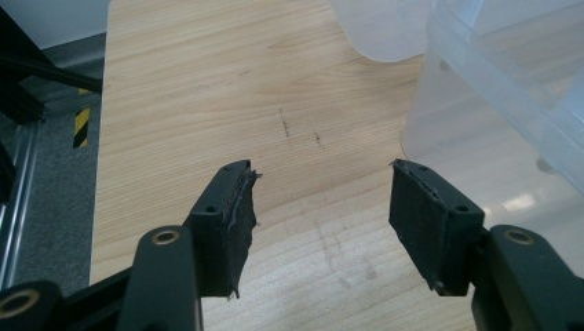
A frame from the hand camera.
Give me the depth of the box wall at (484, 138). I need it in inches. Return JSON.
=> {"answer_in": 5.2}
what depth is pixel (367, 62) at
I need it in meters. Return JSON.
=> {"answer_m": 0.263}
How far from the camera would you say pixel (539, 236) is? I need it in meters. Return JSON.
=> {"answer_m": 0.066}
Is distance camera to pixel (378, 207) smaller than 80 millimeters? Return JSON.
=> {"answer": false}
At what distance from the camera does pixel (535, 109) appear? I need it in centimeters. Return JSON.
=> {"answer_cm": 10.0}
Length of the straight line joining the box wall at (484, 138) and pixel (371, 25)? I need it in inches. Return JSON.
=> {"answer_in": 7.5}
